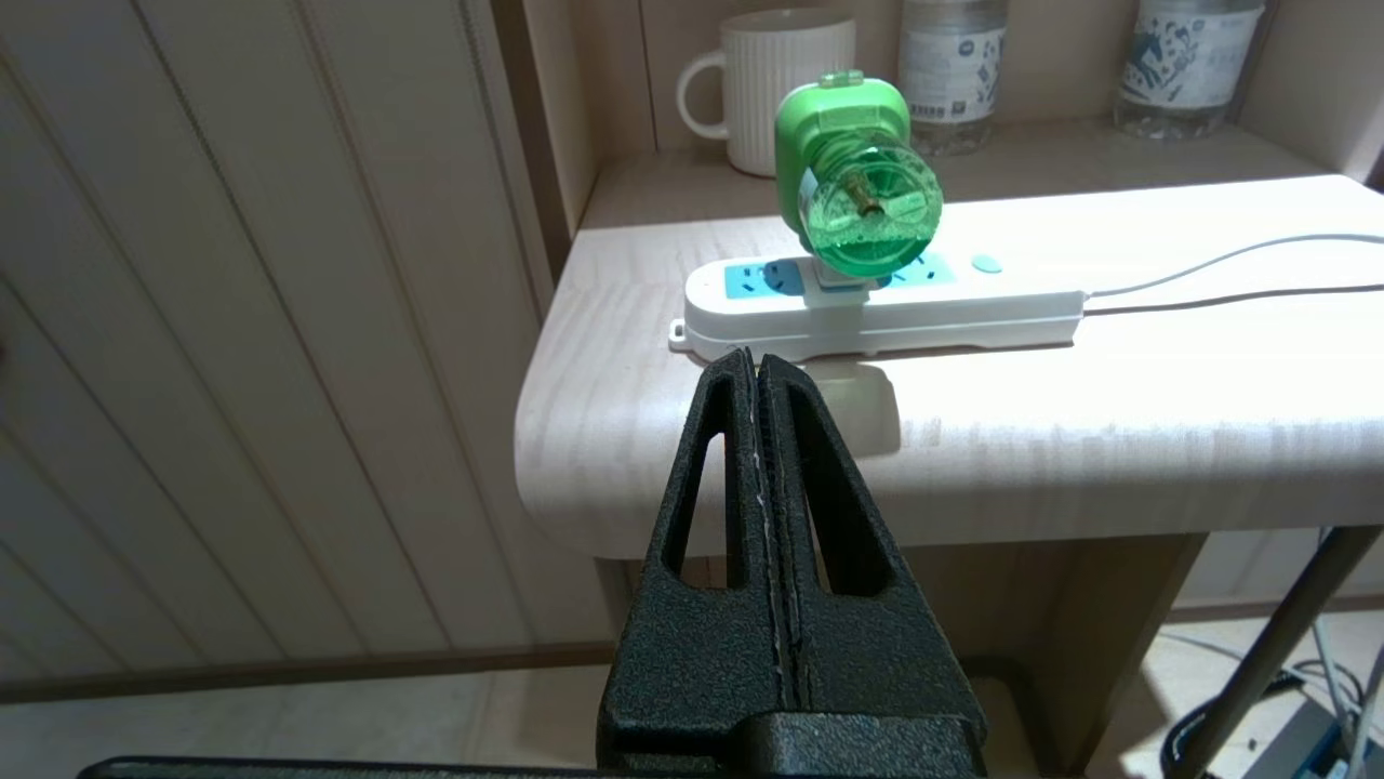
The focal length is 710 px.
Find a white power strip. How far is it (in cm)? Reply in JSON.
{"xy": [963, 299], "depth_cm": 28.8}
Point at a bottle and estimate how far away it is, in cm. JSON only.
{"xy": [1194, 34], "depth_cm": 44.0}
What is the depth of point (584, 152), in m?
0.486
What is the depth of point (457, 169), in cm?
59.1
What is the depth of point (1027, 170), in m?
0.457
